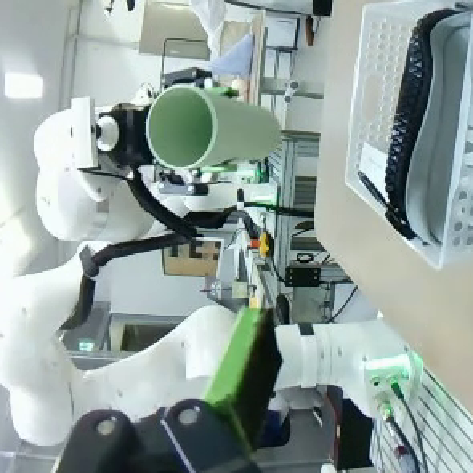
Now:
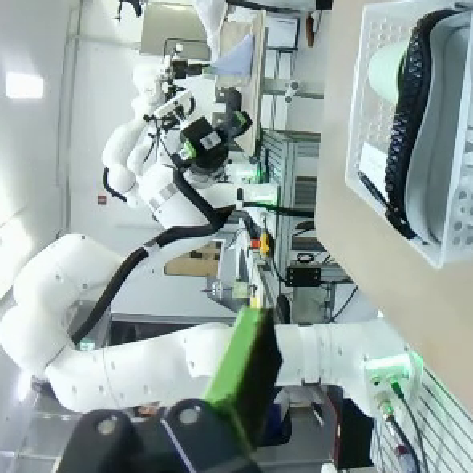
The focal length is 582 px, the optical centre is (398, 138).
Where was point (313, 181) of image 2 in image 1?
[313, 181]
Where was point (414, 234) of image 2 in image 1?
[414, 235]
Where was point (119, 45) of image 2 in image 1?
[118, 45]
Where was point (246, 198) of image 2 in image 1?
[246, 197]
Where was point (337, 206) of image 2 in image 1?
[337, 205]
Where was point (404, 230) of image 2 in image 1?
[404, 230]
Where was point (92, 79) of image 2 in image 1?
[91, 79]
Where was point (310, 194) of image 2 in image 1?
[309, 194]
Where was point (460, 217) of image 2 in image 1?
[461, 217]
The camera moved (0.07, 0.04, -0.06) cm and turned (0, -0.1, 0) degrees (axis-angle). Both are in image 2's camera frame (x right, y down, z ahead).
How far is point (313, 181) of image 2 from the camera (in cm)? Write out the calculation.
Match in image 1: (313, 181)
Lens distortion: small
With the camera's turn undone = (313, 181) rotated by (0, 0.1, 0) degrees = (314, 181)
Disparity in x = 314 - 313 = 1 px, too small to triangulate
Depth ≈ 235.1 cm
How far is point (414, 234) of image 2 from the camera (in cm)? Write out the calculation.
Match in image 1: (414, 235)
Lens distortion: small
With the camera's turn undone = (414, 235) rotated by (0, 0.1, 0) degrees = (415, 235)
Disparity in x = 415 - 414 = 1 px, too small to triangulate
Depth ≈ 46.8 cm
